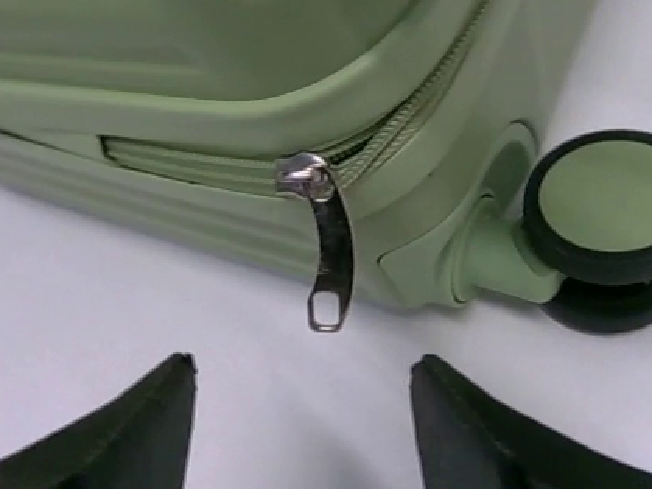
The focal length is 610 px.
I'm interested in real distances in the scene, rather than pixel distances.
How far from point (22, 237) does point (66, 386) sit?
0.129 metres

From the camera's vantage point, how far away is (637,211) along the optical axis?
187mm

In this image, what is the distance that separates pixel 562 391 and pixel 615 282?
0.053 m

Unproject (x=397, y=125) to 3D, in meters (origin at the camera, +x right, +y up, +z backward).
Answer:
(0.017, 0.029, -0.151)

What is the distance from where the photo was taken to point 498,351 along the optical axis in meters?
0.237

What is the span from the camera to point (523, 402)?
8.83 inches

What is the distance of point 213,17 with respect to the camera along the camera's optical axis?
124 mm

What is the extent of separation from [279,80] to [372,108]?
0.023 metres

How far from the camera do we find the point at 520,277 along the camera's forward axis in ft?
0.667

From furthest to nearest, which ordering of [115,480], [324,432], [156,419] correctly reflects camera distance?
[324,432] → [156,419] → [115,480]

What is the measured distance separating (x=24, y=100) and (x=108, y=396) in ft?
0.546

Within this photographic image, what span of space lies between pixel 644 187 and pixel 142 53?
15.0cm

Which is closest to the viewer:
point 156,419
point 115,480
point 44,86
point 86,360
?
point 115,480

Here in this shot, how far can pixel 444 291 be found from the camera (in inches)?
8.64

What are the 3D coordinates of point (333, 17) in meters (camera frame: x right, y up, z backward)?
(0.001, 0.045, -0.126)

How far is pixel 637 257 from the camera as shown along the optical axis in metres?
0.181

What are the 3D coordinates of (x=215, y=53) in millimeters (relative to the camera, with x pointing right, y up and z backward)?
(-24, 40, -132)

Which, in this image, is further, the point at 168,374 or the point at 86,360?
the point at 86,360

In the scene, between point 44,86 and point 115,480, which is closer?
point 115,480

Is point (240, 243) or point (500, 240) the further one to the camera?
point (240, 243)

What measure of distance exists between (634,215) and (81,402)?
0.885ft

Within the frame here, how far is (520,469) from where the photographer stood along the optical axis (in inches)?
3.11

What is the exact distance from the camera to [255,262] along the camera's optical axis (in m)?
0.289
